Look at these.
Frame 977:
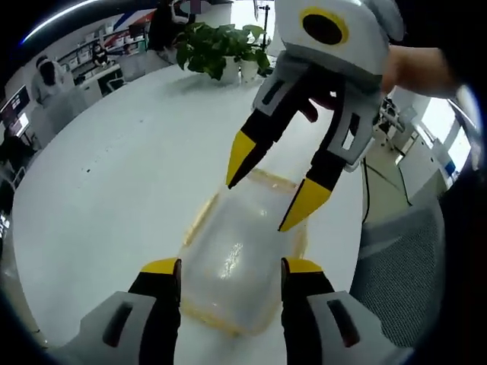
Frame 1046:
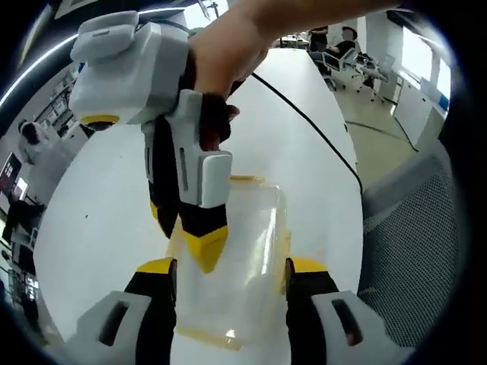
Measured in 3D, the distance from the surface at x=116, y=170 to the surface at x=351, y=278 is fifty-eight centimetres.
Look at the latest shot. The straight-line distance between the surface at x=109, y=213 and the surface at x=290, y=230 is thirty-eight centimetres.
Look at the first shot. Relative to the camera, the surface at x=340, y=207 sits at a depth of twenty-six centimetres.
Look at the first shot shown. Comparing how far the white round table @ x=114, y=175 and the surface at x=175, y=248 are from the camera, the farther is the white round table @ x=114, y=175.
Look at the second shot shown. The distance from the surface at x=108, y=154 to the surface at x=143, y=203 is thirty-five centimetres.
